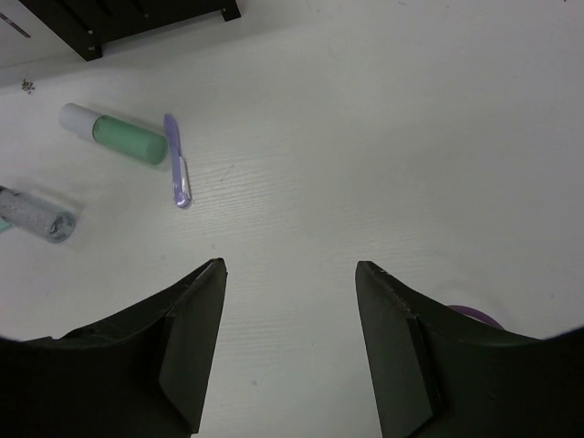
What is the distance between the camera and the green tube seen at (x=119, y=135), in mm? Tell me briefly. Close to 356 mm.
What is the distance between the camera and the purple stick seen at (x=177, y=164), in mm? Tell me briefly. Close to 370 mm.
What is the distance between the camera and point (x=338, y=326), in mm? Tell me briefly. Close to 324 mm.
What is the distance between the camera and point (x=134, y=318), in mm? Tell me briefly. Close to 86 mm.
